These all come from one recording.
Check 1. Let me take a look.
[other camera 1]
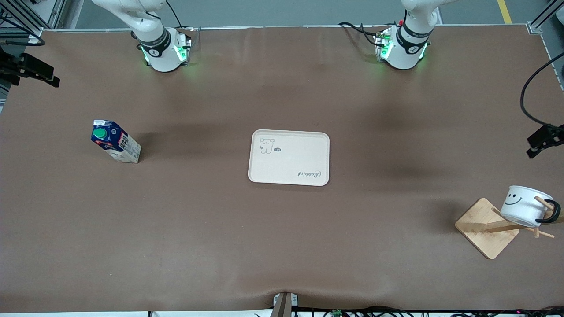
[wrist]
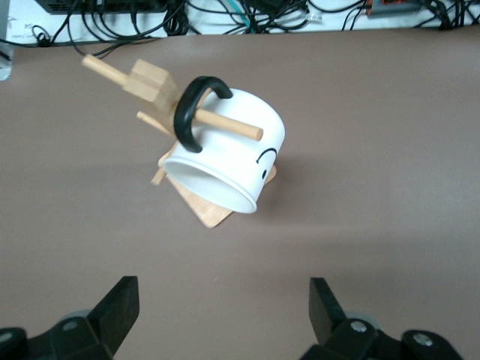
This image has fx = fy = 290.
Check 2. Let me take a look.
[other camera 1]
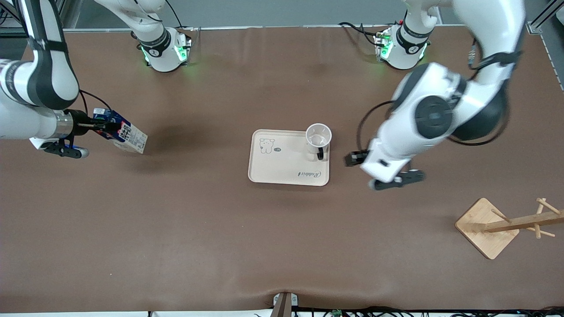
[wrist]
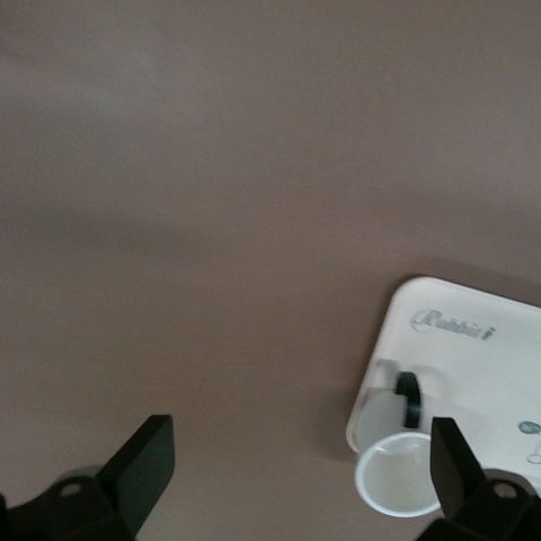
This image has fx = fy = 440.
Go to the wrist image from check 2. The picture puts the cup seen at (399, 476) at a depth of 45.4 centimeters.
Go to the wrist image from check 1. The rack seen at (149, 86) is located 14.4 centimeters from the end effector's fingertips.
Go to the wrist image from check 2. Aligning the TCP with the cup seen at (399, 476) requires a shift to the right.
